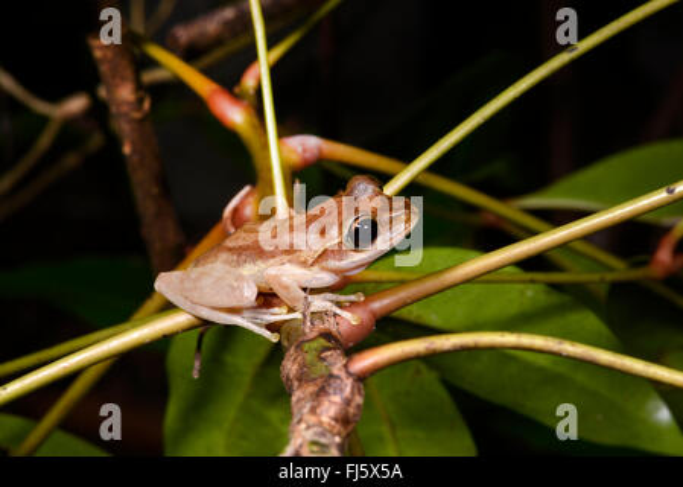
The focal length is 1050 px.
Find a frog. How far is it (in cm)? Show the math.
Pixel: (291, 267)
Endpoints: (178, 306), (416, 209)
Apparent span = √((416 − 178)² + (306 − 209)²) = 257 px
Real span ≈ 3.8 cm
Distance = focal length × real span / apparent span = 1050 × 3.8 / 257 = 15.5 cm
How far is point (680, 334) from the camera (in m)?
0.178
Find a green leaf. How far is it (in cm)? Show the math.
Pixel: (225, 396)
Endpoints: (219, 327), (231, 454)
Apparent span = √((231 − 219)² + (454 − 327)²) = 128 px
Real span ≈ 2.0 cm
Distance = focal length × real span / apparent span = 1050 × 2.0 / 128 = 16.4 cm
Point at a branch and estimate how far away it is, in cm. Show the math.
Pixel: (140, 151)
Endpoints: (95, 35), (171, 267)
Apparent span = √((171 − 95)² + (267 − 35)²) = 244 px
Real span ≈ 4.3 cm
Distance = focal length × real span / apparent span = 1050 × 4.3 / 244 = 18.5 cm
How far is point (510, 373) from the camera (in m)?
0.165
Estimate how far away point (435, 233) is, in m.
0.230
